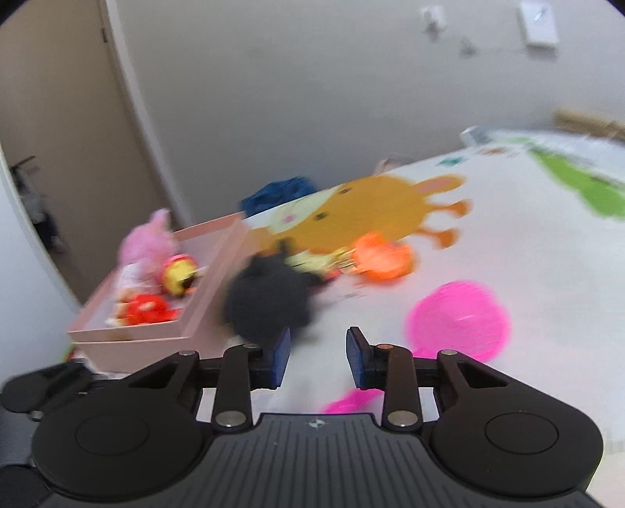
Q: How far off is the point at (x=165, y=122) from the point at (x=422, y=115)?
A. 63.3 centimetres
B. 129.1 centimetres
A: B.
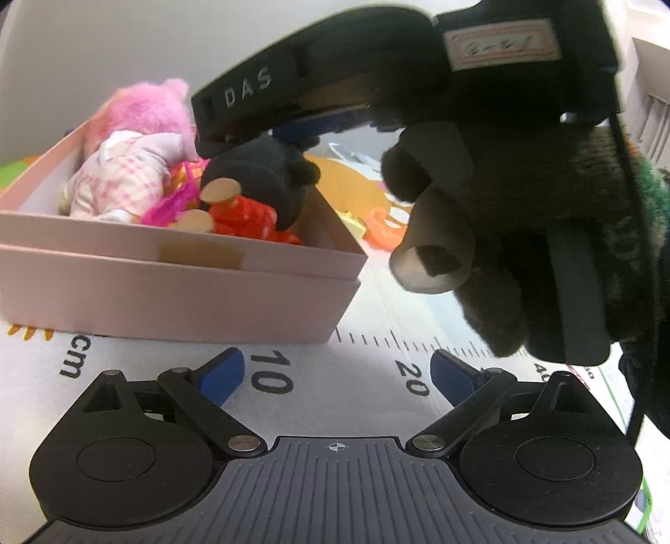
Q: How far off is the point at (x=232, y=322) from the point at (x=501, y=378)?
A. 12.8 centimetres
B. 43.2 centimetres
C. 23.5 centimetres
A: A.
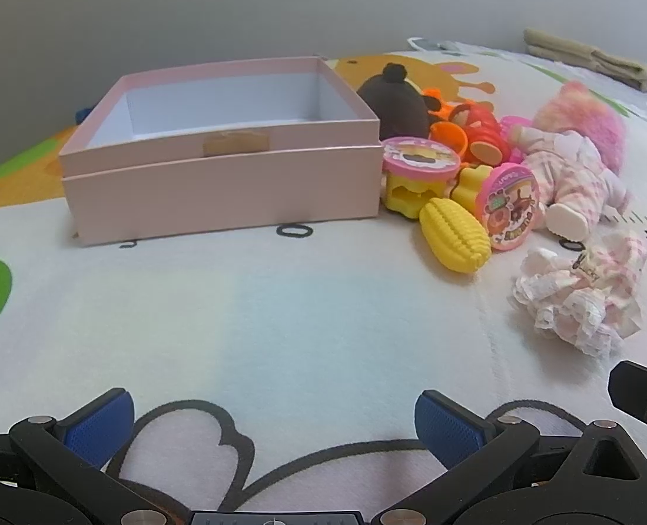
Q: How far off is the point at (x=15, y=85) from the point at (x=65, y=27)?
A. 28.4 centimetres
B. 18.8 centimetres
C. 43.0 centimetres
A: A.
